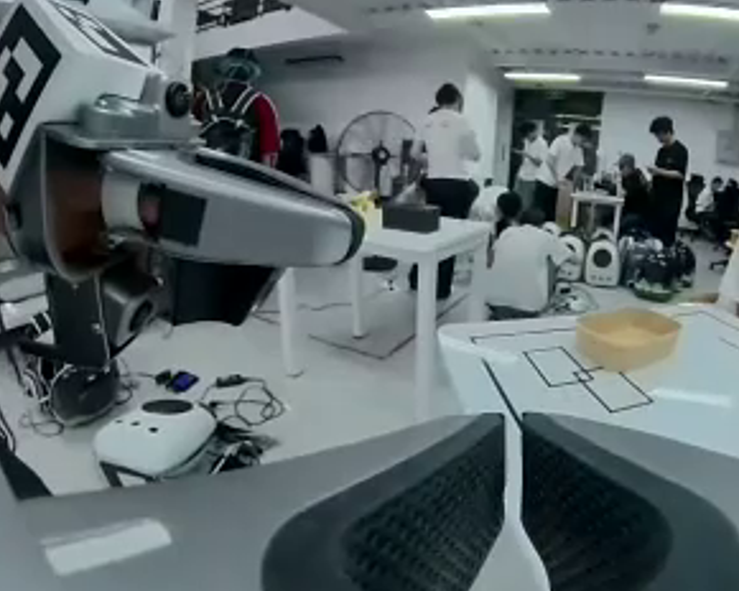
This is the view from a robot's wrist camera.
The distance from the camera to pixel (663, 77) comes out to 3.6 m.
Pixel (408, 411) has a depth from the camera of 1.7 m.
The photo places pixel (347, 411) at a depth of 1.8 m.
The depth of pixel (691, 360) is 0.5 m.
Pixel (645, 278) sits 2.8 m from the camera.
